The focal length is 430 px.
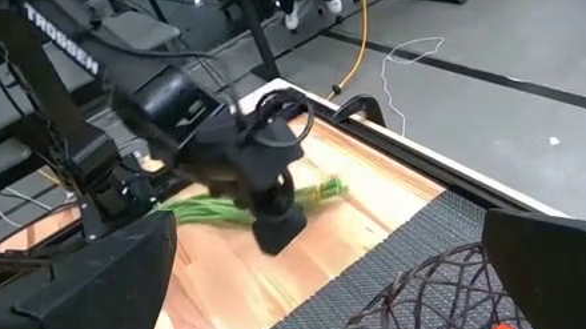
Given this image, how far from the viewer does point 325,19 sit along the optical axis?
3.548 m

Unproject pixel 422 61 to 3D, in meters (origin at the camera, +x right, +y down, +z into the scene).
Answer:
(0.778, -0.614, 2.560)

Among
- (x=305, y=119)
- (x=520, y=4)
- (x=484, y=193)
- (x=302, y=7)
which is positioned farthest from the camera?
(x=302, y=7)

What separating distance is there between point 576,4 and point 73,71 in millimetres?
2754

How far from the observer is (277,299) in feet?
1.622

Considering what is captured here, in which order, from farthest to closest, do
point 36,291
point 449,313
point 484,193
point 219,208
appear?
point 219,208, point 484,193, point 449,313, point 36,291

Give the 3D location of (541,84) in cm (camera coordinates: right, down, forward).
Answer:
(119.1, -38.3, 203.9)

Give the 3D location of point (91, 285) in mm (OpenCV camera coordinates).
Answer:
(-34, 21, 73)

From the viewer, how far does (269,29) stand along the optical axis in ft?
12.298

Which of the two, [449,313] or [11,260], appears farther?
[11,260]

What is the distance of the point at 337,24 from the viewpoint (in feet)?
11.221

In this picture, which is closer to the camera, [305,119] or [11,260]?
[11,260]

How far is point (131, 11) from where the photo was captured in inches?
51.83

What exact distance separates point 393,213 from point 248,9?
7.524ft

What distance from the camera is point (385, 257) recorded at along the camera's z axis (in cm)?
49.0

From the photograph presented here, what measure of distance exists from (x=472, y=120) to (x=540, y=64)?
1.797ft

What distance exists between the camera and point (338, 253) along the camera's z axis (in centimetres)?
51.7

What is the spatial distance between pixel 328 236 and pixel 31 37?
43.4 centimetres

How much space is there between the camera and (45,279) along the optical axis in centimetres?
7.4

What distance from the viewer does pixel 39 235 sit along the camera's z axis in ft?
2.497

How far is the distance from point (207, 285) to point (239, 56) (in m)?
3.134

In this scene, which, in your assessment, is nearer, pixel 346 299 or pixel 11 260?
pixel 346 299

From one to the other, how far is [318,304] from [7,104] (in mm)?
895
